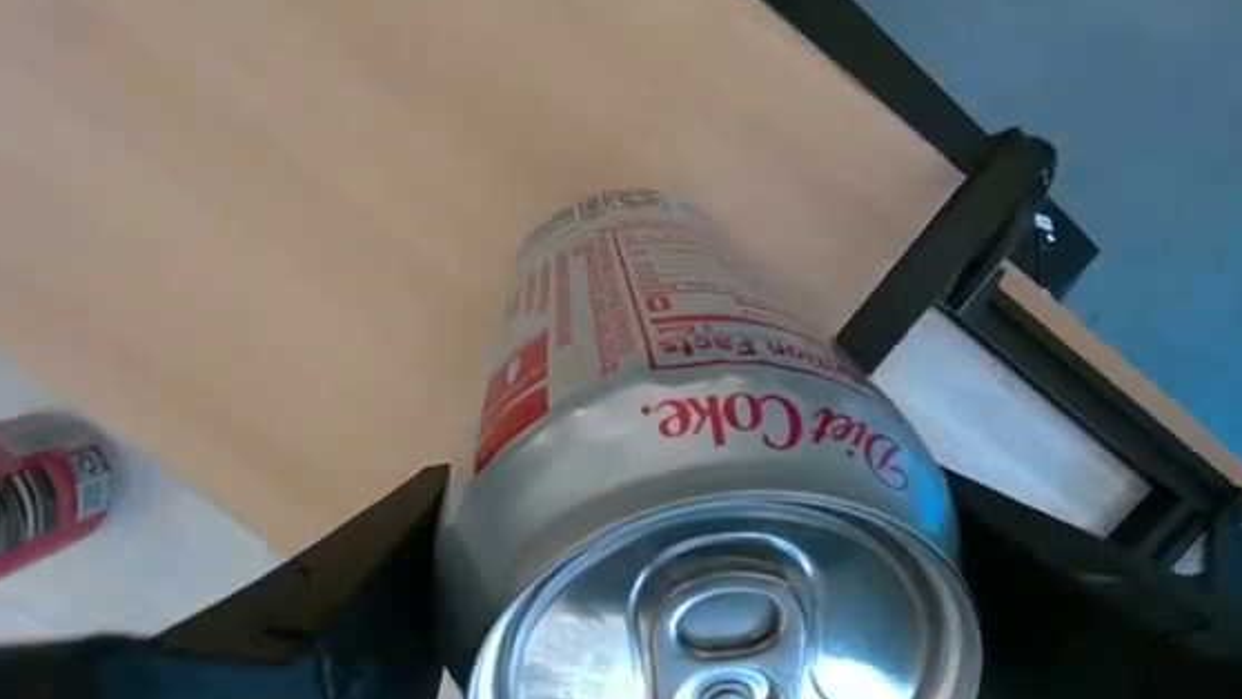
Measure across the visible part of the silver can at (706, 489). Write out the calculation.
Real size: about 5.6 cm
Edges: (450, 491), (944, 488)
Size in pixels = sqrt((944 - 450)^2 + (491 - 488)^2) = 494 px
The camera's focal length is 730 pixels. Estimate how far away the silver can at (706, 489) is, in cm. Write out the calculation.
Depth = focal length * real size / size in pixels = 730 * 5.6 / 494 = 8.3 cm
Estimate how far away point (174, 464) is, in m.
0.205
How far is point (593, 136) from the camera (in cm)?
19.0
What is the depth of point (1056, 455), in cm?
34.9
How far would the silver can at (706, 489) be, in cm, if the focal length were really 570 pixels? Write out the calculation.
Depth = focal length * real size / size in pixels = 570 * 5.6 / 494 = 6.5 cm
